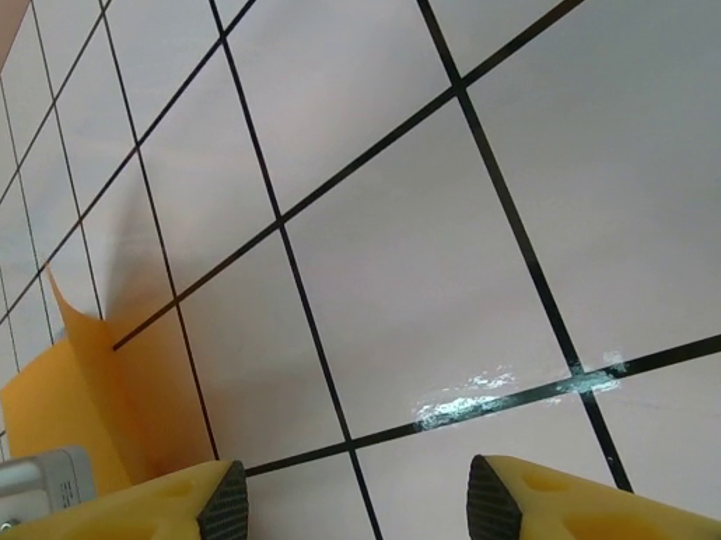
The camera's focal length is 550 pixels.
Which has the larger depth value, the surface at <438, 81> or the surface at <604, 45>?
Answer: The surface at <438, 81>
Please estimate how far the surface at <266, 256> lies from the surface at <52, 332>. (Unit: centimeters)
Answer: Roughly 28.6 cm
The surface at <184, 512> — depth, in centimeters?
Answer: Roughly 7.1 cm
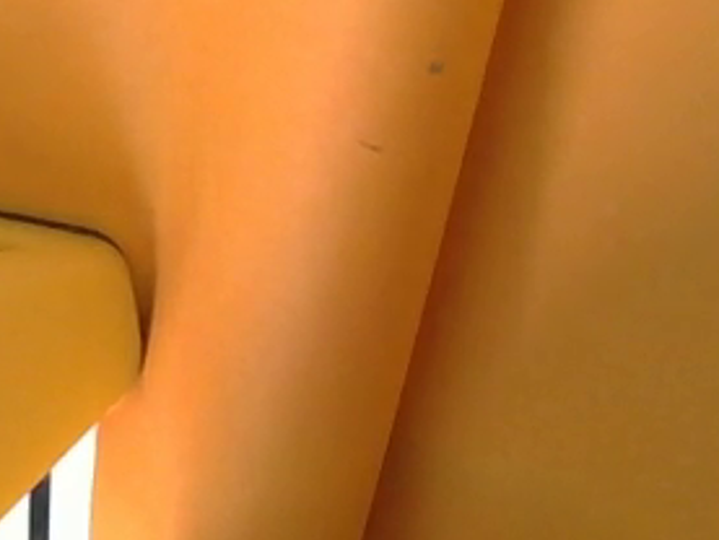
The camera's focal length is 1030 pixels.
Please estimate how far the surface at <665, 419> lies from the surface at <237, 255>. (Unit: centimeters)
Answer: Roughly 3.5 cm
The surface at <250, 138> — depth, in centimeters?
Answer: Roughly 8.0 cm
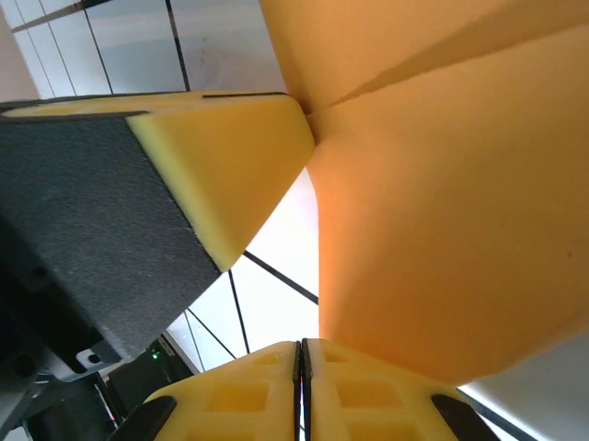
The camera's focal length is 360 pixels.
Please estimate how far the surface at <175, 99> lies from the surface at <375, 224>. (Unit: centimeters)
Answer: Roughly 5.7 cm
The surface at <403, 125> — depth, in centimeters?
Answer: Roughly 7.1 cm
